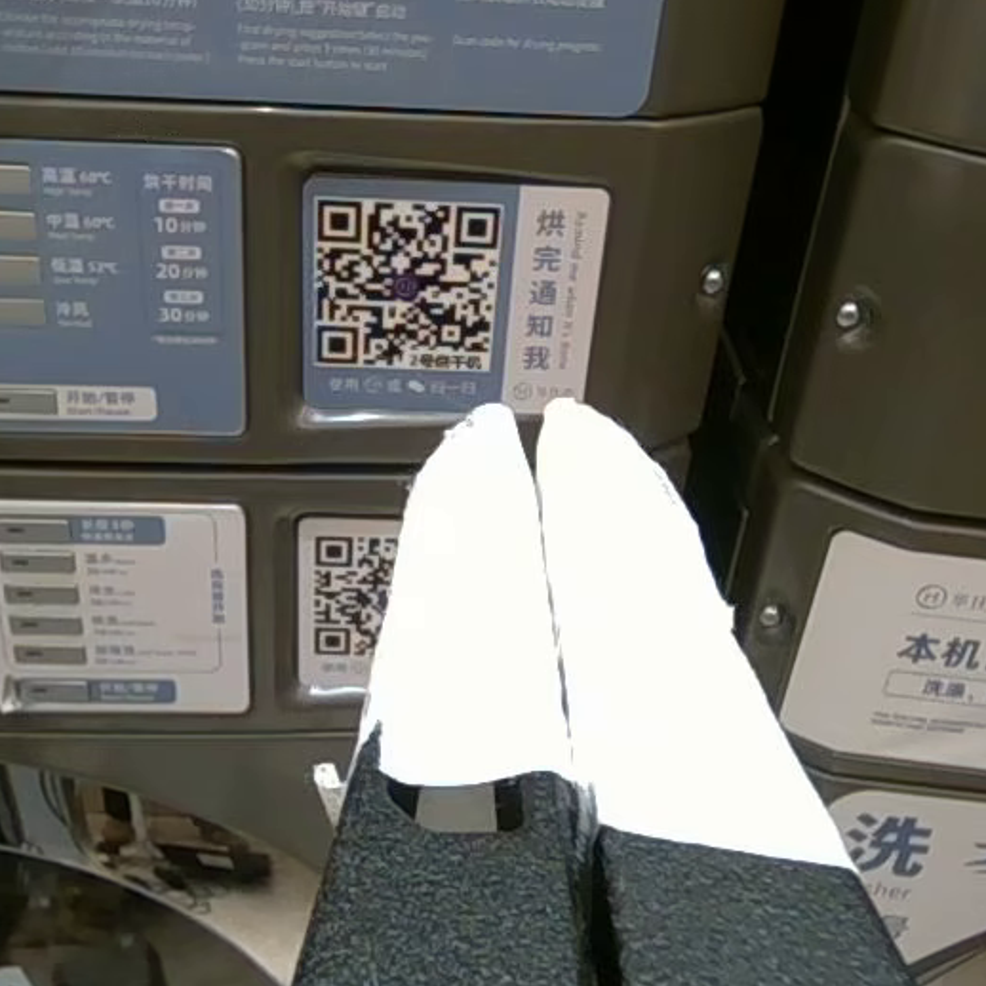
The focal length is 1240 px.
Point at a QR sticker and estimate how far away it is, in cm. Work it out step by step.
Position in the image: (402, 250)
Edge pixels: (315, 281), (500, 288)
Span in the image = √((500 − 315)² + (288 − 281)²) = 185 px
Actual span ≈ 6.2 cm
Distance from the camera = focal length × actual span ÷ span in the image = 1240 × 6.2 ÷ 185 = 41.6 cm
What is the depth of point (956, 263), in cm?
40.2
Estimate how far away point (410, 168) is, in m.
0.39
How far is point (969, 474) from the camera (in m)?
0.44
